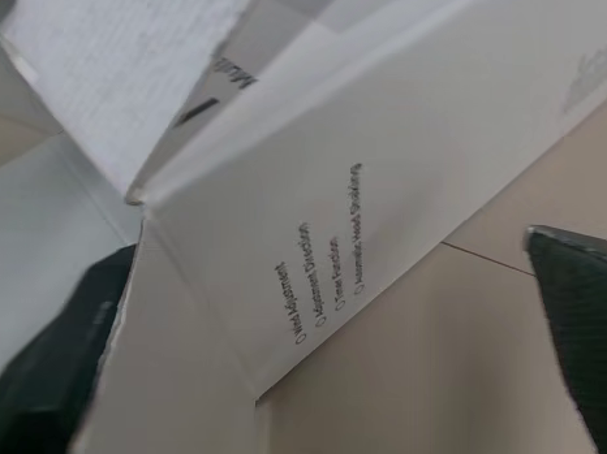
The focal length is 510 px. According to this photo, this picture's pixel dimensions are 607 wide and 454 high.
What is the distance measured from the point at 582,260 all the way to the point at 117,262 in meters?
0.072

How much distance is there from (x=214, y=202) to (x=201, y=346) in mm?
30

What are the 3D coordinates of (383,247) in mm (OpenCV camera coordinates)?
(19, 5, 123)

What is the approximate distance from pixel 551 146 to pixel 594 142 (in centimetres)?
1.6

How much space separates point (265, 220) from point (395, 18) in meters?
0.040

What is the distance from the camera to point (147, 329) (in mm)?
72

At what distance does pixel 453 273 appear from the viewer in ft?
0.488

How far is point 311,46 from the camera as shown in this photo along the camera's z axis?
0.263 ft

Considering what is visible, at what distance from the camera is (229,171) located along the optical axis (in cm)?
7.3

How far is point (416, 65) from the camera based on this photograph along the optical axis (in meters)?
0.085

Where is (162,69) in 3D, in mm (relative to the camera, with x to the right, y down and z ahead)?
(-20, -23, 74)

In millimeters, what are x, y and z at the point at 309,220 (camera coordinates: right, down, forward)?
(1, -1, 94)

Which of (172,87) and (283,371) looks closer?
(172,87)

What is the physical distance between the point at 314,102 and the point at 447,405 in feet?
0.292

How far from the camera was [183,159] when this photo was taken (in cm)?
7.1

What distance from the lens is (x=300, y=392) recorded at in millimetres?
138

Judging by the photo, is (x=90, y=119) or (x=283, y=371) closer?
(x=90, y=119)

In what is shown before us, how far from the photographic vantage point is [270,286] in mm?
101

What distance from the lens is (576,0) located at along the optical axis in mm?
110

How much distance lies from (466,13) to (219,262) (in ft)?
0.196

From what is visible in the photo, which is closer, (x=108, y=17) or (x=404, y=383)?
(x=108, y=17)
